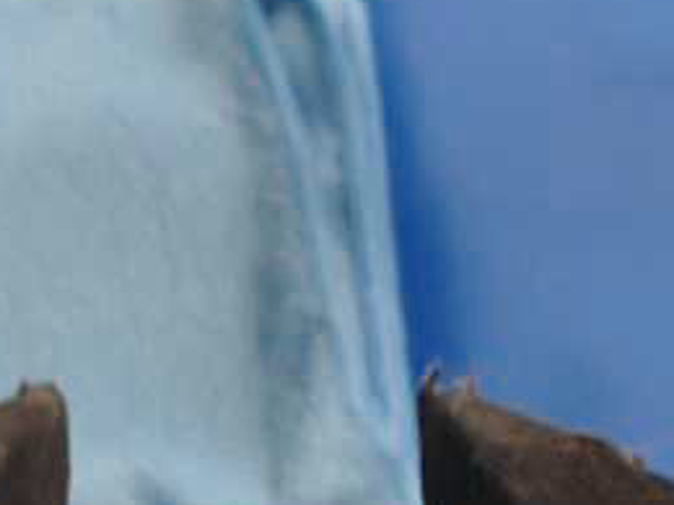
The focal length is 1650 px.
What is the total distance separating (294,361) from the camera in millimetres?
339

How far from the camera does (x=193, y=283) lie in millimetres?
352

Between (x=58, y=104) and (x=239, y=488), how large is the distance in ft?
0.344

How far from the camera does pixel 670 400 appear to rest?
1.114 feet

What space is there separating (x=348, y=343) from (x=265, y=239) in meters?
0.033

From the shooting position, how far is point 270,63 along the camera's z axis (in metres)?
0.379

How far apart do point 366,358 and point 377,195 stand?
4.1cm

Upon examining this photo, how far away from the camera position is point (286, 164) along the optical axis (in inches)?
14.47

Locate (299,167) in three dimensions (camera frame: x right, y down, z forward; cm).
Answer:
(-0.8, -1.9, 36.7)

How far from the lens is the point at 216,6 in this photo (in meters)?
0.393

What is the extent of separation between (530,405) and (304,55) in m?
0.101

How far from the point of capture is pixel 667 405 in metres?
0.339

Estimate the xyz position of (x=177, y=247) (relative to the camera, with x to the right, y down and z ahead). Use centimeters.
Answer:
(-3.4, -0.1, 35.7)

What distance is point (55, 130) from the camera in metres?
0.372

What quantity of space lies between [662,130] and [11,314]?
151 mm

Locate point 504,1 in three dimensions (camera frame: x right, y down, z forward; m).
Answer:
(0.039, -0.059, 0.399)

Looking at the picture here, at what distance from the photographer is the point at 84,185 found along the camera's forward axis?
36.4 centimetres

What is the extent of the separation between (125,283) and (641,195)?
0.115m
